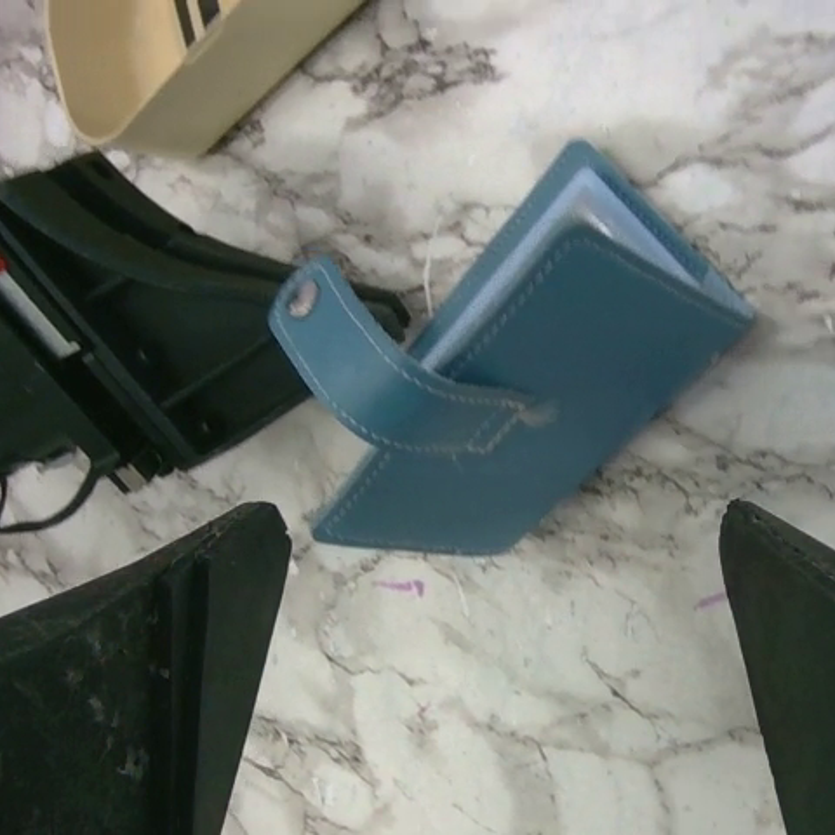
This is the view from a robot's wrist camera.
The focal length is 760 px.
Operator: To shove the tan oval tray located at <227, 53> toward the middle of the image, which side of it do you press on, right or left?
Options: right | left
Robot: left
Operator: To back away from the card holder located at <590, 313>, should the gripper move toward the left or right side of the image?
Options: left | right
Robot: left
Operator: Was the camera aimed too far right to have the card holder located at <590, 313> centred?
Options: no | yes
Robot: no
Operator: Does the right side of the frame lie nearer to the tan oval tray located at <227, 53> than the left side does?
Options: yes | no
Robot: no
